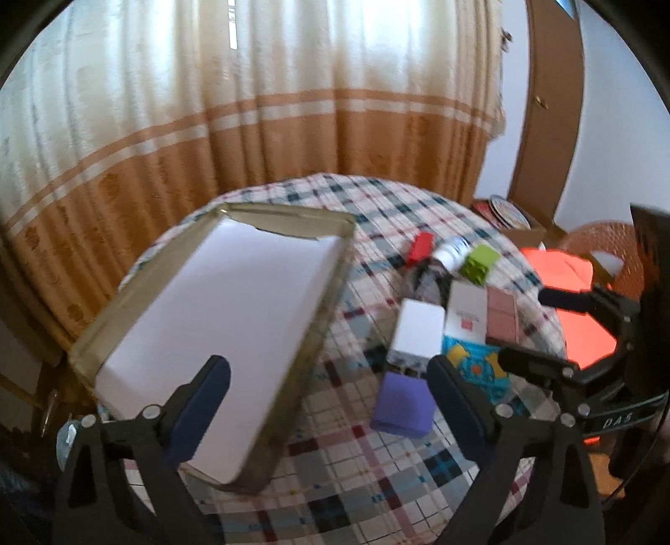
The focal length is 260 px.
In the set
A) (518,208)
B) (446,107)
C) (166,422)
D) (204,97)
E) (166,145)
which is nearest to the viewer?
(166,422)

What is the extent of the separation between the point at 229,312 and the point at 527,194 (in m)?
1.557

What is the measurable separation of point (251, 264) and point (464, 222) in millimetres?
323

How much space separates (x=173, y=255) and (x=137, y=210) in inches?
20.94

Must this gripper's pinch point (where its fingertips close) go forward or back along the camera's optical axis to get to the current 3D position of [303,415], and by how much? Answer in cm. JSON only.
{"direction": "forward", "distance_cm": 4.4}

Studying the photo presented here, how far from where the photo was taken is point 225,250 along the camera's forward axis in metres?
0.304

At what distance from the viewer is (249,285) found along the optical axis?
0.870 feet

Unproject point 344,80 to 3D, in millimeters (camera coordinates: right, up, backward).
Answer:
(44, 528, -499)

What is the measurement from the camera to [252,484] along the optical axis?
108mm

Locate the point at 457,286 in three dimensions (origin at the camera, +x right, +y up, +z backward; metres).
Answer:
(0.130, 0.000, -0.234)

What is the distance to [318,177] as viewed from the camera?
471 millimetres

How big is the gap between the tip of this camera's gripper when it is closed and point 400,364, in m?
0.079

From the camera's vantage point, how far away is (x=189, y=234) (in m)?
0.280

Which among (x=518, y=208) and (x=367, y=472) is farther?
(x=518, y=208)

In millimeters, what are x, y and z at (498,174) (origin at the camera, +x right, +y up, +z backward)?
(880, 580, -1017)

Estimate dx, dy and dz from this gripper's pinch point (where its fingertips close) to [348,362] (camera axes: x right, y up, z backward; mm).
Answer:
(17, -29, -79)

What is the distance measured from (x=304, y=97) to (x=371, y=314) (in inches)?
21.54

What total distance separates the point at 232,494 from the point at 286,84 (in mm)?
706

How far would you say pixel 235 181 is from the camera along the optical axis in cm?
60.0

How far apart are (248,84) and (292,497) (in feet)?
2.291

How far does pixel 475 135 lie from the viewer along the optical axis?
0.660 m

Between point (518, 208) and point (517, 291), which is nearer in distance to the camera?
point (517, 291)

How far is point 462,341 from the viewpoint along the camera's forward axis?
18.3 centimetres

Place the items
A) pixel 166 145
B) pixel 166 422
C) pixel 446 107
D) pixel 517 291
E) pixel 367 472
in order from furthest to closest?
pixel 446 107, pixel 166 145, pixel 517 291, pixel 367 472, pixel 166 422

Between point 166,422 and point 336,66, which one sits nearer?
point 166,422

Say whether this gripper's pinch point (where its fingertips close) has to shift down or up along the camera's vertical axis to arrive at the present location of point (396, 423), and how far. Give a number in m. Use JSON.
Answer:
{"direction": "down", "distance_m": 0.049}

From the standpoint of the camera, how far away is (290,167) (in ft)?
1.997
